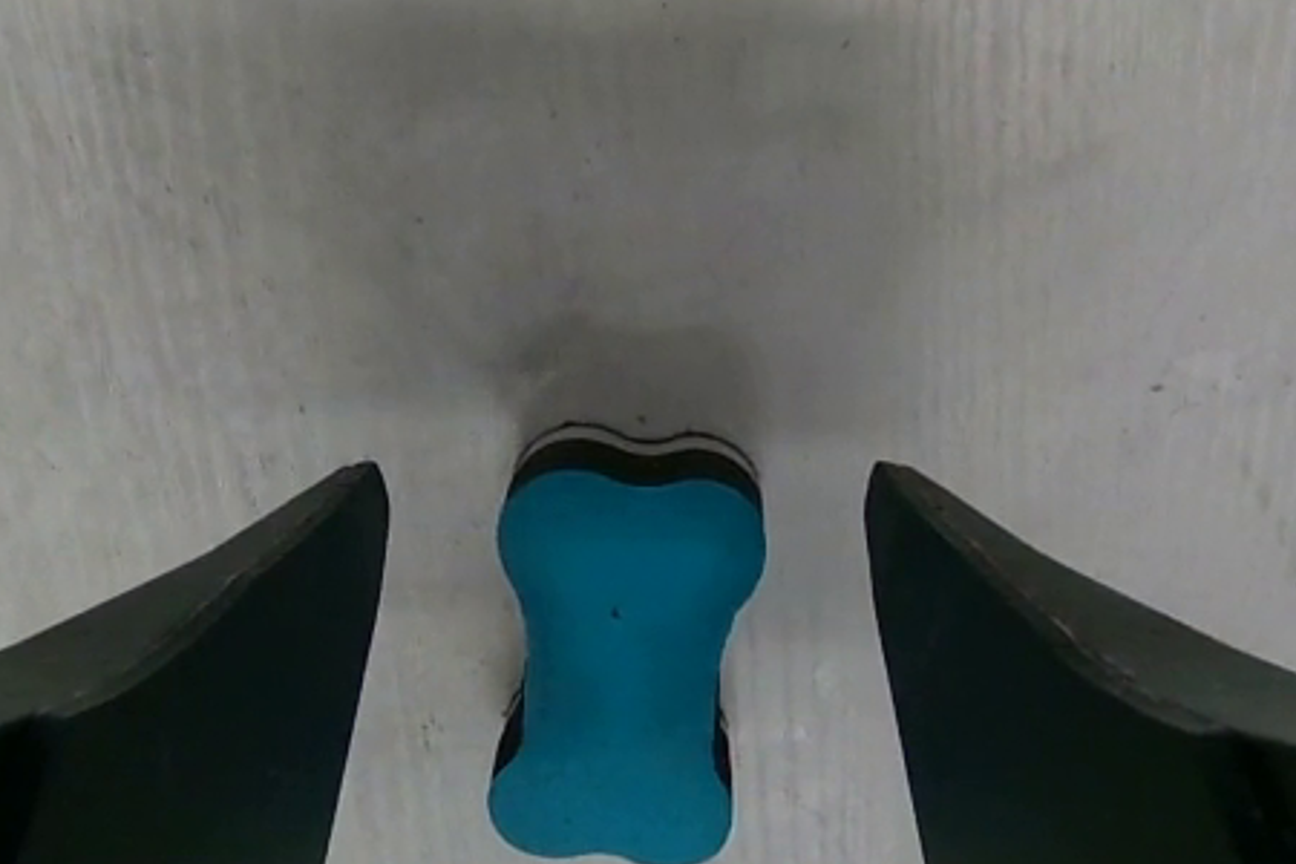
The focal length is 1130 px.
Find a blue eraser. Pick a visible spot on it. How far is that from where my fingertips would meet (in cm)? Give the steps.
Where the fingertips would meet: pixel (620, 496), depth ≈ 14.9 cm
Blue eraser: pixel (632, 542), depth ≈ 16.2 cm
Forward = object depth - fingertip depth = 16.2 - 14.9 = 1.3 cm
Right of the fingertips ≈ 0.2 cm
Down from the fingertips ≈ 0.8 cm
Distance = √(forward² + right² + down²) = √(1.3² + 0.2² + 0.8²) = 1.5 cm
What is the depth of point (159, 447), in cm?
18.4
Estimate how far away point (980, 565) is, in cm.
10.5
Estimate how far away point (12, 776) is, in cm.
6.1
